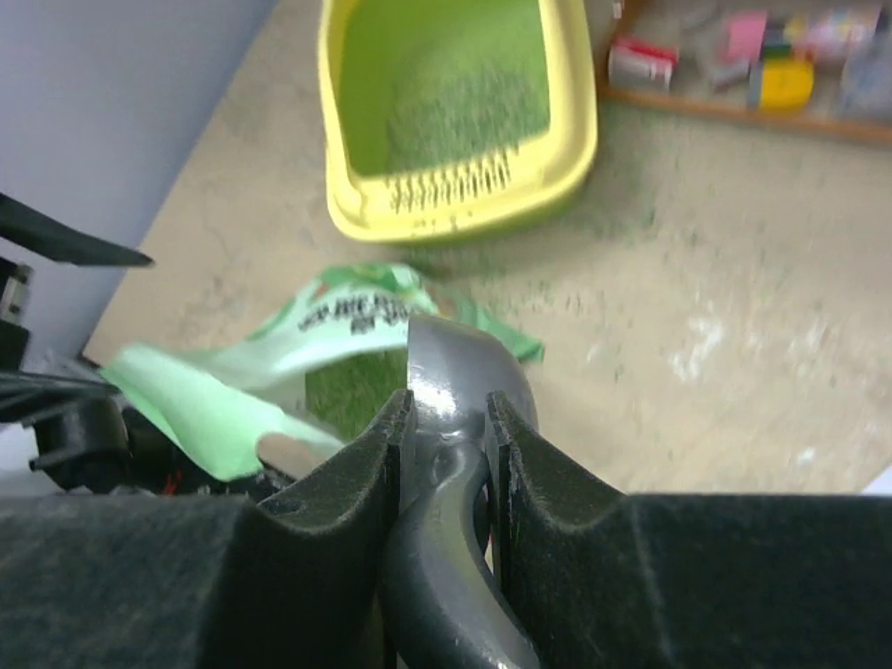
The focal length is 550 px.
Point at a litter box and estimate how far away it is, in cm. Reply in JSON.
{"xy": [460, 108], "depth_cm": 64.2}
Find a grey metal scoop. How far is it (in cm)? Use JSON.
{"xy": [450, 619], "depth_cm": 7.0}
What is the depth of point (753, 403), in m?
0.452
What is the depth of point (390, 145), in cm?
67.3
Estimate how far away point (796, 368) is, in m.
0.448
